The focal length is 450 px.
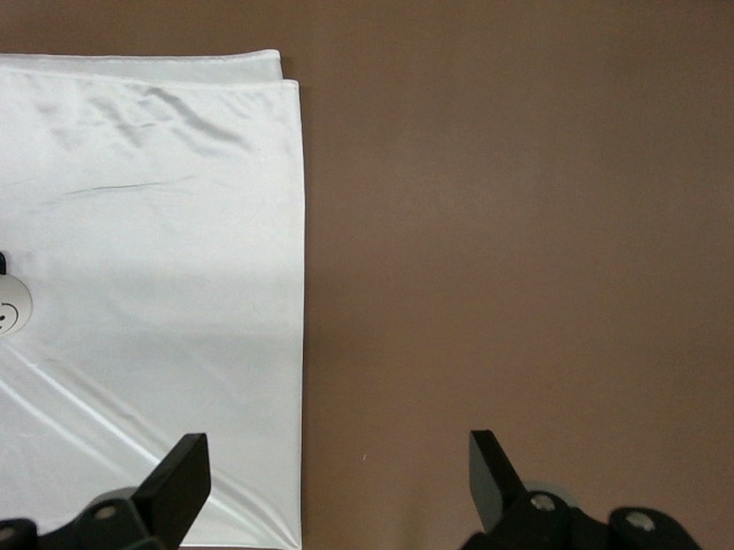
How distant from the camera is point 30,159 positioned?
59.0 cm

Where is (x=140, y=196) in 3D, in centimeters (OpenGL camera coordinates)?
(-31.2, 11.0, -60.1)

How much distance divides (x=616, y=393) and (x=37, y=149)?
34.68 inches

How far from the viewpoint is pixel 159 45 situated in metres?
0.578

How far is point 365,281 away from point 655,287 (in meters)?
0.416

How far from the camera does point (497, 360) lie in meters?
0.639

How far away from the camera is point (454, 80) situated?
591mm

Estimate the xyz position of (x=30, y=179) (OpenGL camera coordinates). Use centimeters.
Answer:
(-45.8, 13.2, -59.3)

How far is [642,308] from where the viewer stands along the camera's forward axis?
2.081ft

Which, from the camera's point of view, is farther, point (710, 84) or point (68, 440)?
point (68, 440)

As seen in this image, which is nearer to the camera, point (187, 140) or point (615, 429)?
point (187, 140)

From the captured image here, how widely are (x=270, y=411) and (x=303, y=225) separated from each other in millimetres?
274

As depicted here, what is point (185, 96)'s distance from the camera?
585 millimetres

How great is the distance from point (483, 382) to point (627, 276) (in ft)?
0.836

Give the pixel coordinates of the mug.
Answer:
(10,307)

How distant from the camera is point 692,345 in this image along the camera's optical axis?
0.642 metres

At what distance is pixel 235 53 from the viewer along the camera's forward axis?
581mm
